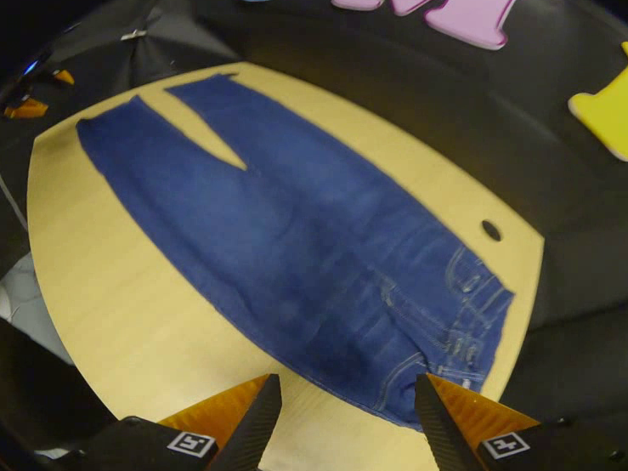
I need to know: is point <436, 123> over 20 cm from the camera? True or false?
True

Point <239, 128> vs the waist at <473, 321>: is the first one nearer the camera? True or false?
False

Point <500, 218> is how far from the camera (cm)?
46.2 cm from the camera.

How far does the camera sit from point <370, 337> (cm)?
About 25.5 cm.

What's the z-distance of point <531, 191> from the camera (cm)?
It's about 44.4 cm away.

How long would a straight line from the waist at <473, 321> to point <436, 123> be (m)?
Approximately 0.467 m.

